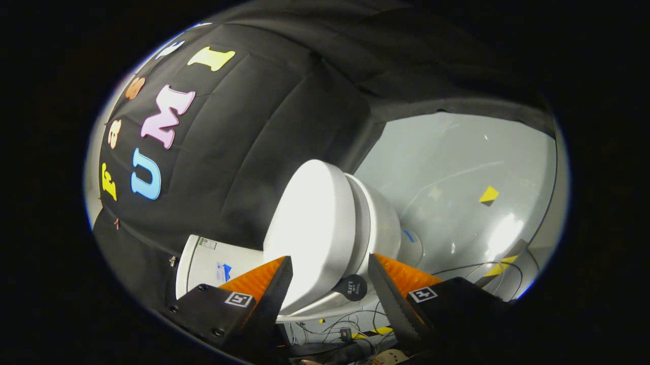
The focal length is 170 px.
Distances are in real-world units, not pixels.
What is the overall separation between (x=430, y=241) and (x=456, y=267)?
0.472 feet

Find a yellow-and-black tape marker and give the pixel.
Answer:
(489,195)

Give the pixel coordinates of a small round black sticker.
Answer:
(353, 287)

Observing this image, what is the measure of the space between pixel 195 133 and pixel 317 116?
26.73 inches

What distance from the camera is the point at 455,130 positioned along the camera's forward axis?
49.7 centimetres

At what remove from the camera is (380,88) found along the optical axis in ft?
2.400

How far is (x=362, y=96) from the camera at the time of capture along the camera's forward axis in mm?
879

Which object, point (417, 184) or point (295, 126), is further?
point (295, 126)

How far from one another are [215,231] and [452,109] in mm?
1535

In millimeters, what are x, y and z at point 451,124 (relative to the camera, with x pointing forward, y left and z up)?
(524, -522, 318)

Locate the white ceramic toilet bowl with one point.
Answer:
(381, 228)

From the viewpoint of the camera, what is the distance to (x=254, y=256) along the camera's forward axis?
532 millimetres

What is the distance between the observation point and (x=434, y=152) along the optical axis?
57.1cm

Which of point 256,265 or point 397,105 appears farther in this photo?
point 397,105

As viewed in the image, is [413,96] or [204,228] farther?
[204,228]

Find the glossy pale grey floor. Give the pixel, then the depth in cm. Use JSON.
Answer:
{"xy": [457, 167], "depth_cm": 45.4}

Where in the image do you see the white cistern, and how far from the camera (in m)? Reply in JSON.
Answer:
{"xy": [213, 263], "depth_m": 0.400}

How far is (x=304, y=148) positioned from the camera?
2.918 feet

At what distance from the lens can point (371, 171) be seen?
0.888 m

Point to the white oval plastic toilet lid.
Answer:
(311,228)

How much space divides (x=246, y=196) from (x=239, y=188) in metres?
0.066

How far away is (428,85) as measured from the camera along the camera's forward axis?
0.521m

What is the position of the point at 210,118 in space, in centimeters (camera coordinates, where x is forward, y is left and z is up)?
(60.0, 59.6, 40.4)
